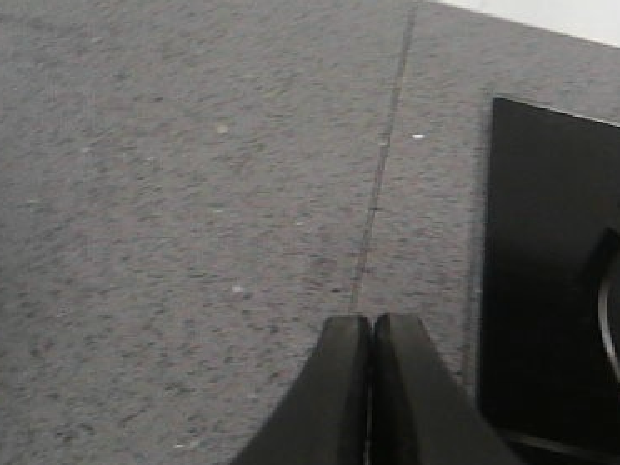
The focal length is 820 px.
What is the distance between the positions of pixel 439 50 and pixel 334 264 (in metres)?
0.206

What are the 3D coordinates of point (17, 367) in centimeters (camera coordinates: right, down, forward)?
(-11.3, 5.3, 33.8)

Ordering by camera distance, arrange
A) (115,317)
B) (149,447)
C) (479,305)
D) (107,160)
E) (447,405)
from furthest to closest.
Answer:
(107,160) > (479,305) > (115,317) > (149,447) > (447,405)

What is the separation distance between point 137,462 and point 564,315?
0.204m

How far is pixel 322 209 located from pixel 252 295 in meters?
0.068

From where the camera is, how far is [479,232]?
1.399ft

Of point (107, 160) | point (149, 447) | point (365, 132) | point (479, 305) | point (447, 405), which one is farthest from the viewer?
point (365, 132)

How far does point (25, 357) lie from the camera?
1.119 ft

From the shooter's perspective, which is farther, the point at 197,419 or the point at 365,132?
the point at 365,132

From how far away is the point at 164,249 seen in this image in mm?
388

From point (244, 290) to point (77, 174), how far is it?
10.6 cm

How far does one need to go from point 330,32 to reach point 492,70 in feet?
0.360

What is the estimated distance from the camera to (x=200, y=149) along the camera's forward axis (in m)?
0.437

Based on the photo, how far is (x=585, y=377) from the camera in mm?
366

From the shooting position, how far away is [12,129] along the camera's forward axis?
0.426 meters

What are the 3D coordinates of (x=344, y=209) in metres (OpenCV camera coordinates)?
(0.018, -0.011, 0.423)

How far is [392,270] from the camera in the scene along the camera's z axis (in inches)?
15.73

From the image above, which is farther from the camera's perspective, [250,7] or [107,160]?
[250,7]

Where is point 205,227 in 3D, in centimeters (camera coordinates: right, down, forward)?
(-5.0, -0.2, 40.1)

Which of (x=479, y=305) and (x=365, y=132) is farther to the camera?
(x=365, y=132)

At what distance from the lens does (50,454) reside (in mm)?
316

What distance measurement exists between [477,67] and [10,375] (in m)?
0.339

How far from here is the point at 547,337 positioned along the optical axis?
379 mm
